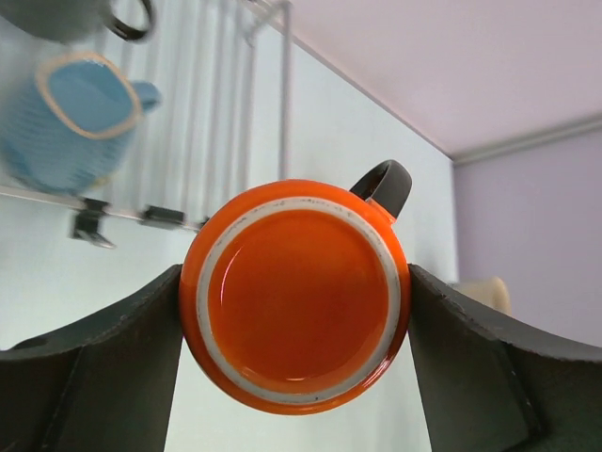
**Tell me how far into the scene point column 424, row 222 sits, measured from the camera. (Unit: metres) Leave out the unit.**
0.802

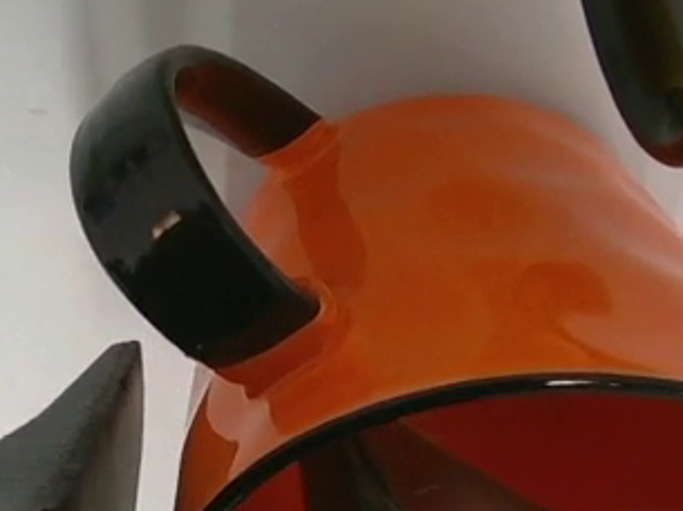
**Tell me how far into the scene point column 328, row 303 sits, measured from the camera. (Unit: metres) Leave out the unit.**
0.098

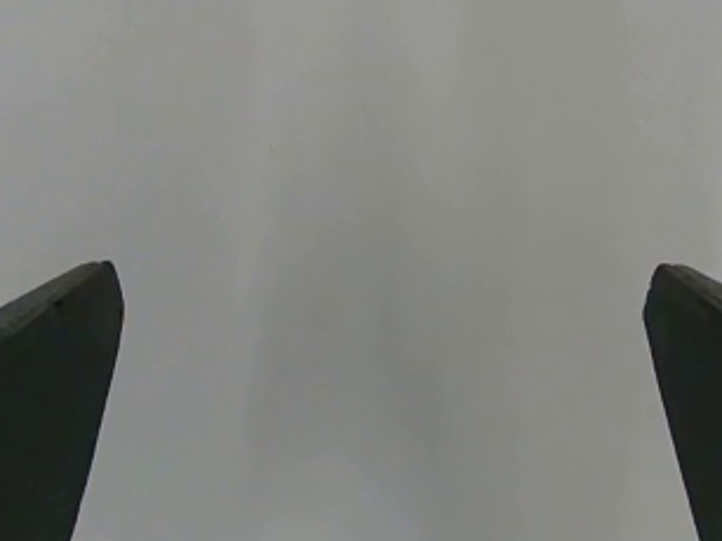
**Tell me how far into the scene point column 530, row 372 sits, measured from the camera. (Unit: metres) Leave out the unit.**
0.318

